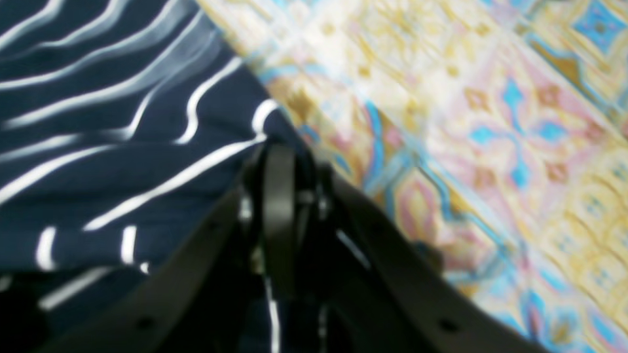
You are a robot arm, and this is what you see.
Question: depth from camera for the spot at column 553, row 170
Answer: roughly 0.213 m

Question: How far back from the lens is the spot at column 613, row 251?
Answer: roughly 0.210 m

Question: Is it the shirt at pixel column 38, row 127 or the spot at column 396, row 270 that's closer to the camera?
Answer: the spot at column 396, row 270

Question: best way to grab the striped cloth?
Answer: Pinch a raised fold gently and lift slowly so it doesn't slip or drag the surface below.

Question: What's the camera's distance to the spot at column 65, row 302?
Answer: roughly 0.148 m

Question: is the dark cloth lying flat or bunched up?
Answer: bunched up and creased

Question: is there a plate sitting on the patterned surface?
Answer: No, there's no plate in view.

